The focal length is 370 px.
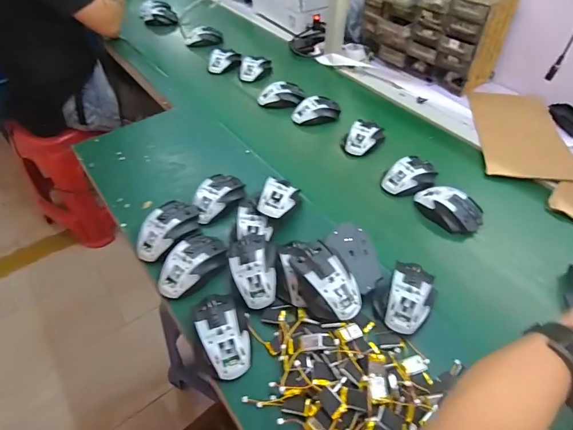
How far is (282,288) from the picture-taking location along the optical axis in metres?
0.528

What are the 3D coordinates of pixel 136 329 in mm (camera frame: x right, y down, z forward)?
(-493, 376, 1229)

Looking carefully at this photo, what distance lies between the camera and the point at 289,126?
874mm

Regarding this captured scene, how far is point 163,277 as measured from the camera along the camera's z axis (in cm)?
55.4

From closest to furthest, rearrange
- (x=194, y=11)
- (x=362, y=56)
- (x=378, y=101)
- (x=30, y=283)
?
(x=378, y=101) → (x=362, y=56) → (x=194, y=11) → (x=30, y=283)

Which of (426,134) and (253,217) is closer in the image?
(253,217)

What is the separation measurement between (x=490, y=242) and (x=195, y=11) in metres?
1.304

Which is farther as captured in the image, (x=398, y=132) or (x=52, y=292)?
(x=52, y=292)

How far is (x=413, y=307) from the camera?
507mm

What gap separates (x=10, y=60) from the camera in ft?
4.055

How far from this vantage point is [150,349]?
1.220 meters

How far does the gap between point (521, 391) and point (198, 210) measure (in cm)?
50.3

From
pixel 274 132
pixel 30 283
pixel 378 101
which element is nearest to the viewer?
pixel 274 132

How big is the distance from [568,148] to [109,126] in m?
1.350

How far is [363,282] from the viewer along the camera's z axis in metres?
0.538

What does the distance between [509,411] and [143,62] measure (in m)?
1.132

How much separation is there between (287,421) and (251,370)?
0.243 ft

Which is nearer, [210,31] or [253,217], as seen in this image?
[253,217]

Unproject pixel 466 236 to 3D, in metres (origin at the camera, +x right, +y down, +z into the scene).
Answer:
(0.310, 0.037, 0.640)

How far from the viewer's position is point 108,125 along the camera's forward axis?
132.5 cm

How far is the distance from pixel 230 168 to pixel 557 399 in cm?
62.3

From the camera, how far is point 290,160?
2.685 ft

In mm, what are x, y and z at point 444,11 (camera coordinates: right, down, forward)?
(373, -480, 879)
